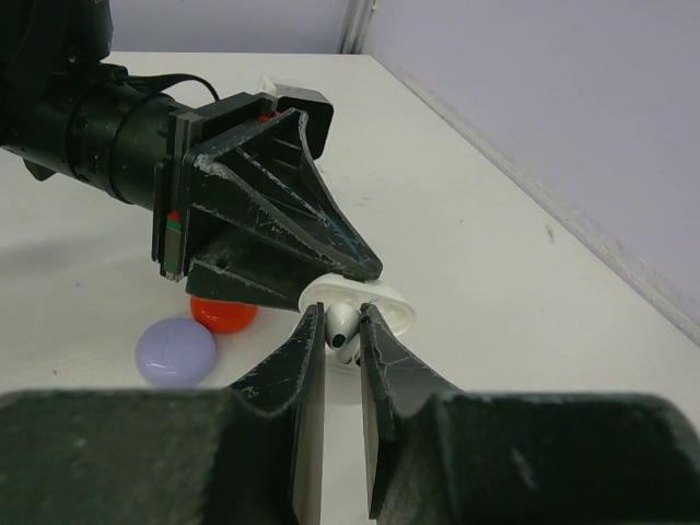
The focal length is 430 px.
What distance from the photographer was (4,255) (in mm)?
301

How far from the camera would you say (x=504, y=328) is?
0.393m

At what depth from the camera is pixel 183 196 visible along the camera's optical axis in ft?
0.546

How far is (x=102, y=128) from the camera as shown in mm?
191

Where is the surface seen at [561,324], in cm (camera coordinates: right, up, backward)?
(20.9, -6.0, -41.9)

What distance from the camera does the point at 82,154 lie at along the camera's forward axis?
0.197 m

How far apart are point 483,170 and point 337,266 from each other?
1.550 feet

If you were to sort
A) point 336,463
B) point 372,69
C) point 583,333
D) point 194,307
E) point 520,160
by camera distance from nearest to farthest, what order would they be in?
point 336,463, point 194,307, point 583,333, point 520,160, point 372,69

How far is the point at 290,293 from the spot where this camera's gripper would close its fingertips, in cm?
3.7

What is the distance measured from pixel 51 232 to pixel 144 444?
0.365 m

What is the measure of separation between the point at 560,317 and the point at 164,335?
0.364 m

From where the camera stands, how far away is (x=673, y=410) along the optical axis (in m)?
0.034

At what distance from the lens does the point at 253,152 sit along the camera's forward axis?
0.192 m

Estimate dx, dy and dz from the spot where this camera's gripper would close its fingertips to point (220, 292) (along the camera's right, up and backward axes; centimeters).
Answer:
(-5.5, 0.4, -3.8)

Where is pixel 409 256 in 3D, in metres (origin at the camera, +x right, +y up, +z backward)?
(0.059, 0.007, -0.422)

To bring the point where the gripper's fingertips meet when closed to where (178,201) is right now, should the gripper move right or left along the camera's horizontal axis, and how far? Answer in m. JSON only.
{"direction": "left", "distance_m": 0.067}

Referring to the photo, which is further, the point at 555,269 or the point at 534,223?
the point at 534,223

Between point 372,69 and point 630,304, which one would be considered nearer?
point 630,304

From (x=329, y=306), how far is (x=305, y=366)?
63 millimetres

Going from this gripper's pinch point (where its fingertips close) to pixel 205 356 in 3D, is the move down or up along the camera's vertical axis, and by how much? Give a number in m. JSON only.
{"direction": "down", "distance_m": 0.043}

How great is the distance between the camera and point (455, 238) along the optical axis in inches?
18.16

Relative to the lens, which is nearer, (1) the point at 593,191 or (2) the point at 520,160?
(1) the point at 593,191

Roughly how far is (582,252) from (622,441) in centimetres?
55.1

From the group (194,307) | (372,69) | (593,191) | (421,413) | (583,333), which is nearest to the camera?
(421,413)

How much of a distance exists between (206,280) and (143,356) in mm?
115

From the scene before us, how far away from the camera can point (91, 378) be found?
0.863 feet

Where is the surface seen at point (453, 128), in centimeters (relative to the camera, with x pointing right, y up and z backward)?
(15.5, 20.3, -63.8)
